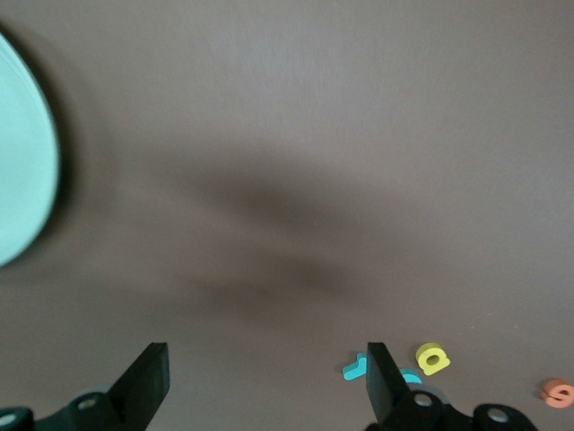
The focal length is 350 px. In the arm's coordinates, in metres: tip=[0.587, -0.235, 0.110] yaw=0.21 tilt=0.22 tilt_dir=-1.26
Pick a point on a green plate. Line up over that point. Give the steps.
Green plate: at (29, 139)
Spot straight below the gripper: (273, 253)
Error right in the image ≈ -0.168 m
Error up in the image ≈ 0.092 m
Image right, in the arm's axes = (cos(yaw), sin(yaw)) = (cos(0.21), sin(0.21)) = (0.978, 0.208)
Image up, in the arm's axes = (-sin(yaw), cos(yaw)) = (-0.208, 0.978)
Move = error right · image right + error up · image up = -0.168 · (0.978, 0.208) + 0.092 · (-0.208, 0.978) = (-0.183, 0.055) m
Target = tip + move = (0.587, -0.235) + (-0.183, 0.055) = (0.404, -0.180) m
Length of the move = √((-0.183)² + 0.055²) = 0.191 m
Already lined up (within 0.02 m)? 0.191 ≥ 0.02, so no
